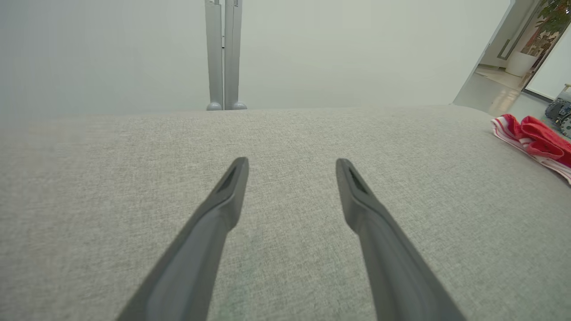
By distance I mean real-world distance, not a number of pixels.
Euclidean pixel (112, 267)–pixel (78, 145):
13 cm.
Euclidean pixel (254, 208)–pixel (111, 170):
12 cm.
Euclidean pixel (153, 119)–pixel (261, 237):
19 cm.
